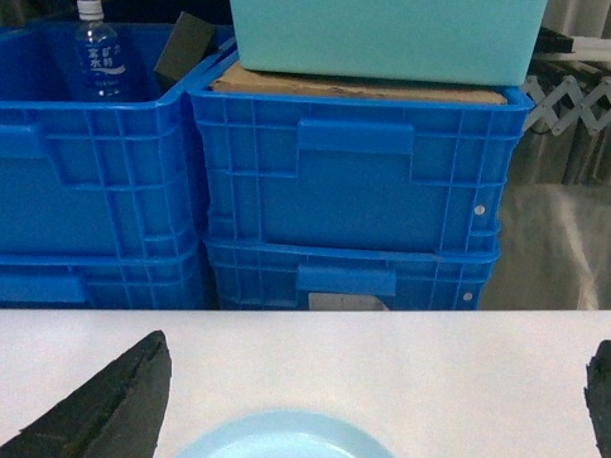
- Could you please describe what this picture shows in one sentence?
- A pale blue, rounded object lies on a white surface between two dark gripper fingers, with blue plastic crates standing behind it.
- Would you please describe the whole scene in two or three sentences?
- A white tabletop fills the foreground, with a pale blue, rounded item at the bottom edge and a dark gripper finger on each side. Behind the table are blue plastic crates, one with a clear bottle with a white cap in it and another with cardboard and a light teal object on top. A metallic surface and a grey zigzag structure can be seen on the right.
- How far is point (533, 8) from me, looking through this camera? Give it in centimetres. Tell me briefly.
- It's 45.3 centimetres away.
- Is point (95, 261) at less than 40 centimetres from the camera? Write 1 for yes and 0 for no.
- 0
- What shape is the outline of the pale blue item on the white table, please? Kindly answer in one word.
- Round
- Depth of the teal box @ (388, 19) from the viewer? Give it in centimetres. Tell me briefly.
- Its depth is about 48.5 centimetres.
